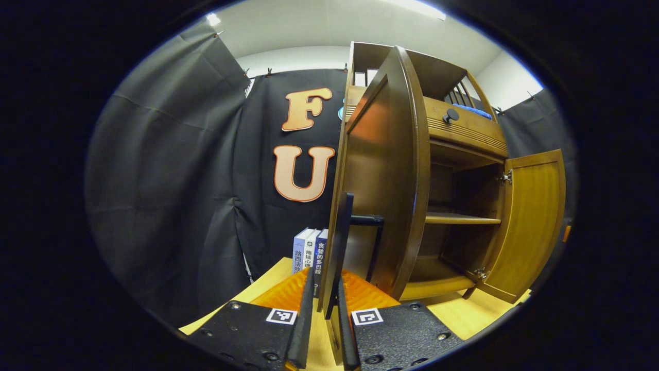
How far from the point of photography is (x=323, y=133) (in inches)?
30.16

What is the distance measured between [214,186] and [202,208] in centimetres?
14.2

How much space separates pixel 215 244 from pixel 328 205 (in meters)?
0.619

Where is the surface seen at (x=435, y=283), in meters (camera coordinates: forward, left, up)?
(0.399, -0.387, -0.389)

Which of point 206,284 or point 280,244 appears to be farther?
point 280,244

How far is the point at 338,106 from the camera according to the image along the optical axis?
755 millimetres

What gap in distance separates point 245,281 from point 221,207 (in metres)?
0.527

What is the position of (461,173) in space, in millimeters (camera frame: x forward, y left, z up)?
(567, -608, 72)

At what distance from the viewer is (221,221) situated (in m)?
0.692

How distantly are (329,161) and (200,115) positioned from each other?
27.29 inches

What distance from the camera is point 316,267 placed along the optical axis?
46.0 cm

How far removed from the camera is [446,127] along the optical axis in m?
0.317

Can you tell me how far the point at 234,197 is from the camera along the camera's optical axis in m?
0.785

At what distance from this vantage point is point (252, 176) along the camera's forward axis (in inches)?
32.42

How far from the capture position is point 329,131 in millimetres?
759

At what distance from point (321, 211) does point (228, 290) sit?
75.9 centimetres

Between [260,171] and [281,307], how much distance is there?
864 millimetres

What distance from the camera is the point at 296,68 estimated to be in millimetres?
918

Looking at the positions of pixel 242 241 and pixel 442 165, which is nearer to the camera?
pixel 442 165

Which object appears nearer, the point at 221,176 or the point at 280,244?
the point at 221,176

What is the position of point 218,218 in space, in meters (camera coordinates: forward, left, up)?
(0.681, 0.540, -0.171)
